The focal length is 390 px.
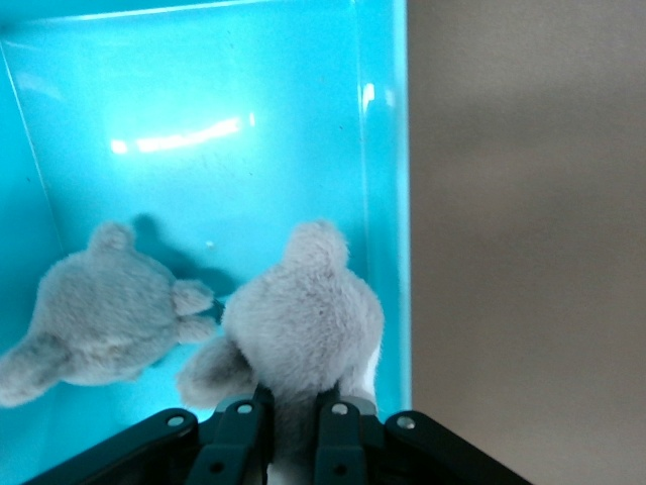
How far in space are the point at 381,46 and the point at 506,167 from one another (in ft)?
0.424

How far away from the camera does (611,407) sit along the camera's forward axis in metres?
0.313

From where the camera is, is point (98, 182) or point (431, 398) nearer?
point (98, 182)

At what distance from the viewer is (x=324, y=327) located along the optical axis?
135 mm

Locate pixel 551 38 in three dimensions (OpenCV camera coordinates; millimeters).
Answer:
(136, -125, 233)

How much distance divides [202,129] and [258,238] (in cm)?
8.0

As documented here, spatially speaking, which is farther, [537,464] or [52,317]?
[537,464]

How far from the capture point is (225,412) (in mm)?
117

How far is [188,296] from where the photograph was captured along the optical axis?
248 millimetres

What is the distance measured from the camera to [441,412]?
31.6 cm

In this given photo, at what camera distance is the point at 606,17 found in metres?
0.230

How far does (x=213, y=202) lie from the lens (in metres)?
0.265

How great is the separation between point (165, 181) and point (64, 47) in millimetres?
97

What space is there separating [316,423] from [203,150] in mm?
192

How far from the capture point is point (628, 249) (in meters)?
0.272

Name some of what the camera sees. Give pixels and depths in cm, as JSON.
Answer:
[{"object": "grey plush toy", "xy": [304, 323], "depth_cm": 13.4}]

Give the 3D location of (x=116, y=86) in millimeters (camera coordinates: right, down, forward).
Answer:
(-132, -101, 244)

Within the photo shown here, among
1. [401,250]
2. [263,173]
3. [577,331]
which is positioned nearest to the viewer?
[401,250]
